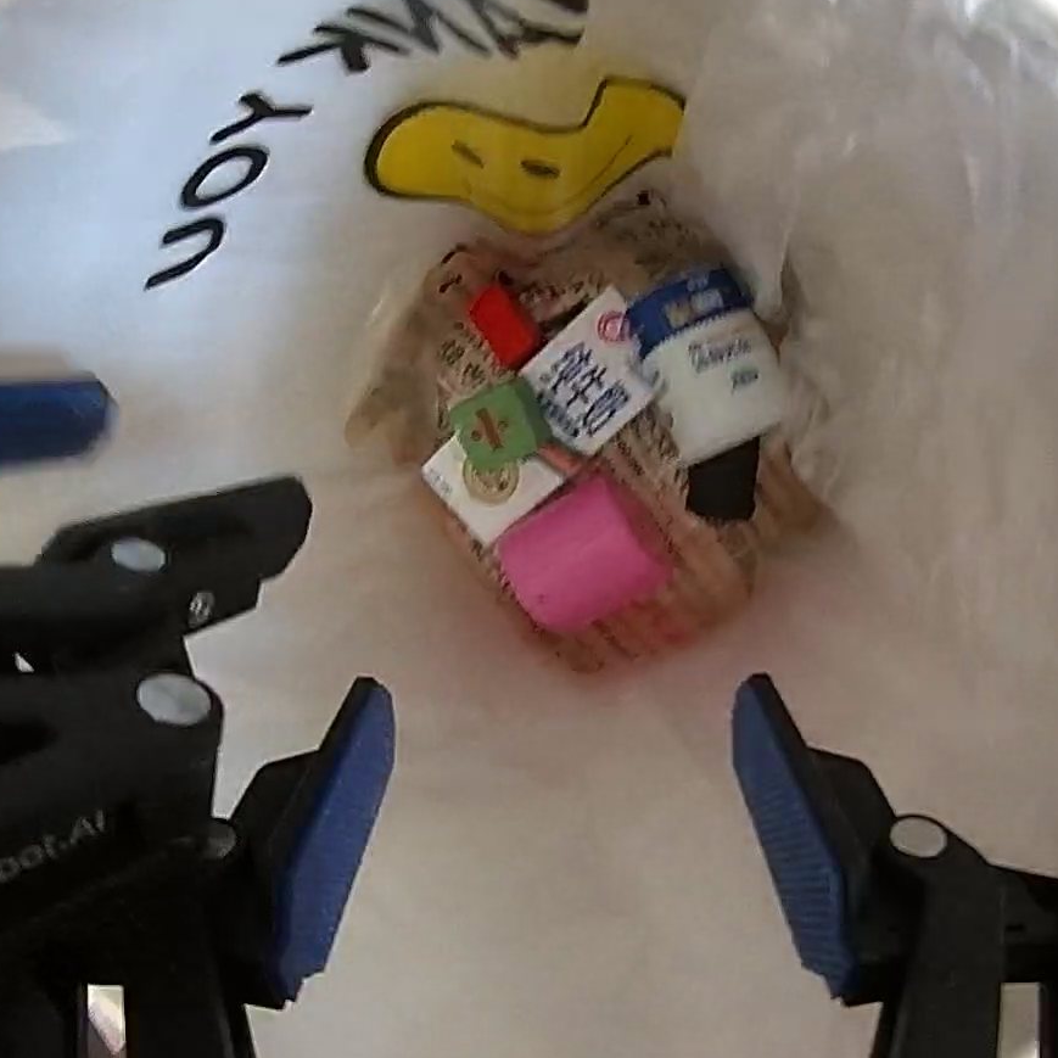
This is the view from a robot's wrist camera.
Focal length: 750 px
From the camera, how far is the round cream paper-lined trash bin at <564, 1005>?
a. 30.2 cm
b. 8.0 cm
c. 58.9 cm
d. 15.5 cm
d. 15.5 cm

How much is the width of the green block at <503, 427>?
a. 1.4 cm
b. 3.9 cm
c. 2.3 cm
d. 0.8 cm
b. 3.9 cm

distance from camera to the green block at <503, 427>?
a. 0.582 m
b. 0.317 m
b. 0.317 m

